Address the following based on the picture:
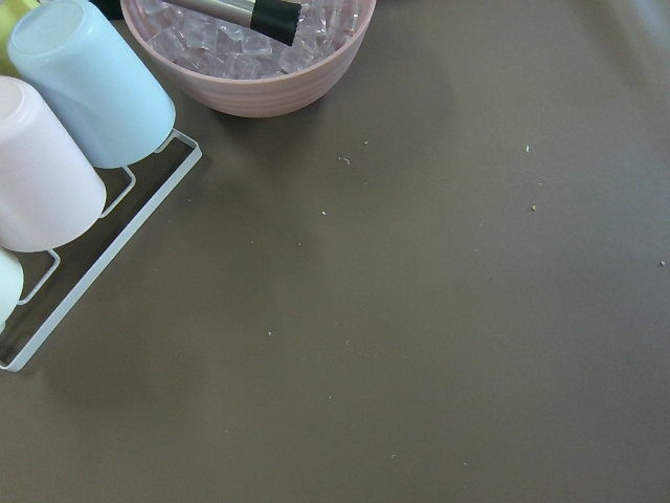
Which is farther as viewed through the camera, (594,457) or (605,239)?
(605,239)

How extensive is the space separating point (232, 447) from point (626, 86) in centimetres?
48.3

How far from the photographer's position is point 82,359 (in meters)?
0.364

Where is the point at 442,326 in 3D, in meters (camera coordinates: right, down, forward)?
(0.083, 0.056, 0.381)

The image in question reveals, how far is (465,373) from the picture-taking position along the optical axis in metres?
0.368

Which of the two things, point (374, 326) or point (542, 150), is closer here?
point (374, 326)

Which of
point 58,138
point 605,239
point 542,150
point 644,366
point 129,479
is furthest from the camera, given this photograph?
point 542,150

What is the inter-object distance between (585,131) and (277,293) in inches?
12.63

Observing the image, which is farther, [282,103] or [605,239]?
[605,239]

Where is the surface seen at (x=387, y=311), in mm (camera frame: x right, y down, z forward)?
(41, 45, 384)

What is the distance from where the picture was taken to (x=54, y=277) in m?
0.384

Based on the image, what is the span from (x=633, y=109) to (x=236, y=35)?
0.375 meters

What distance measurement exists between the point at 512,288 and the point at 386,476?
0.175m

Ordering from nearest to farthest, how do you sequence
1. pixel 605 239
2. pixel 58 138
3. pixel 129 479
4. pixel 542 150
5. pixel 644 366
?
pixel 58 138 → pixel 129 479 → pixel 644 366 → pixel 605 239 → pixel 542 150

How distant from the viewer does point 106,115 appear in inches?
11.71

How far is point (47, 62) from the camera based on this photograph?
26.8 centimetres

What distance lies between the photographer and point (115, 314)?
14.84 inches

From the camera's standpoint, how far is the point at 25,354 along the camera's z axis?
1.177ft

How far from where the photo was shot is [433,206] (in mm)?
419

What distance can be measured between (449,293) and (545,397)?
4.07 inches

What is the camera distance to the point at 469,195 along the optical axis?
0.424m

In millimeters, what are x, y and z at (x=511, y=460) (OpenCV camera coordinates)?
(125, 147, 347)

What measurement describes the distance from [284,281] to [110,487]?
18.8cm
